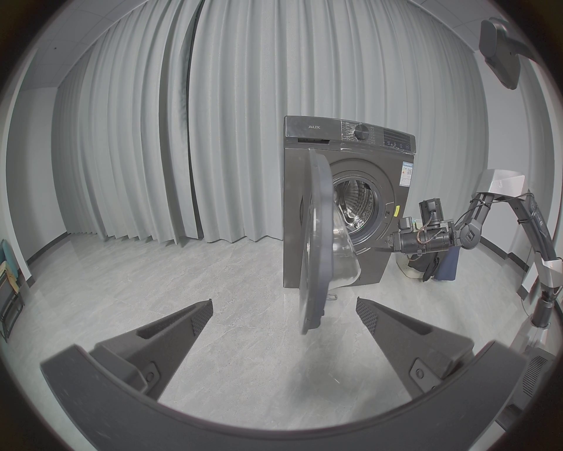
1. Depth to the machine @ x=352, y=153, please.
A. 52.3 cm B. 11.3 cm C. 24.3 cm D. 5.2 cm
A.
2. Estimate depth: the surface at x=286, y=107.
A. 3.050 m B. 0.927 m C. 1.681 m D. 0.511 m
B.
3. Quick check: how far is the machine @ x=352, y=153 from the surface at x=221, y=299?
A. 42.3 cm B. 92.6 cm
B.
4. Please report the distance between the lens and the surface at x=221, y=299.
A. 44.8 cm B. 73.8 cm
B.
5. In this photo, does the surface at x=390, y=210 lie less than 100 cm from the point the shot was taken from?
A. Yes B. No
A.
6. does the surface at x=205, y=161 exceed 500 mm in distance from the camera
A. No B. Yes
B.
